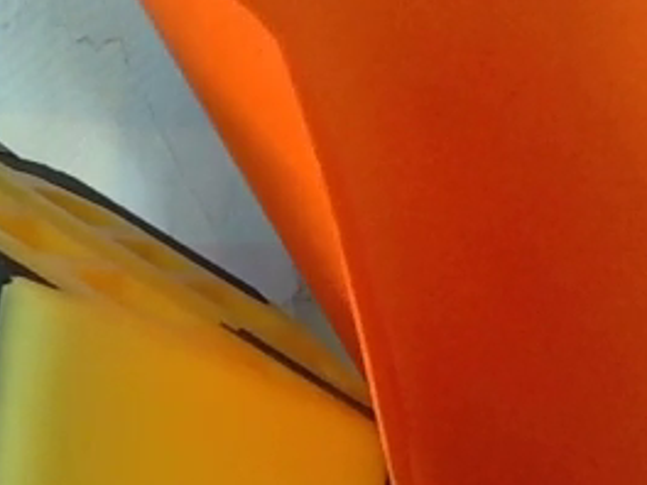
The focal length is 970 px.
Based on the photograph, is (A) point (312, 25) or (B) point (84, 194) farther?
(B) point (84, 194)

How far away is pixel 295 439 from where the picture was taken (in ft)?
0.29

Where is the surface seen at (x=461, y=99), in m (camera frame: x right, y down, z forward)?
(0.014, -0.014, 0.095)

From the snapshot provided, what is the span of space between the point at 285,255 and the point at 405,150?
4.9 centimetres

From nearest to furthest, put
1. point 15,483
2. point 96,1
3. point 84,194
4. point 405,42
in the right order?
point 15,483, point 405,42, point 84,194, point 96,1

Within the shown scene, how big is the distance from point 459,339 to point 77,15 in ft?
0.54

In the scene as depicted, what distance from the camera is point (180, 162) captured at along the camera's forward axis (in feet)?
0.58

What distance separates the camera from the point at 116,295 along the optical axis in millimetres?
88

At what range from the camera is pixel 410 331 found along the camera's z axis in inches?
3.83

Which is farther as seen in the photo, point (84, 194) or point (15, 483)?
point (84, 194)

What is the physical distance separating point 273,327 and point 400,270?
2.2cm

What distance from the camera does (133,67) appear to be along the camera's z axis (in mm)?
198

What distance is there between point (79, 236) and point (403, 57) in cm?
3.8

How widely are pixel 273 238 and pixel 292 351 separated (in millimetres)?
42

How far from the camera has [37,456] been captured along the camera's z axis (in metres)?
0.08

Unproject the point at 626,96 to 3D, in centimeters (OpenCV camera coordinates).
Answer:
(2.7, -1.3, 8.4)

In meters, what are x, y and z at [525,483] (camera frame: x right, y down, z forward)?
(0.019, 0.023, 0.089)

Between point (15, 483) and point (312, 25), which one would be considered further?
point (312, 25)

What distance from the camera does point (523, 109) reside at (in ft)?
0.30

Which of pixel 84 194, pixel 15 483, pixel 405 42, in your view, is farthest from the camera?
pixel 84 194

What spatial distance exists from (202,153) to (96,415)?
94 mm

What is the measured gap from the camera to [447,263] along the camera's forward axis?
0.10m

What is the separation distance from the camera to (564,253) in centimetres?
8.7
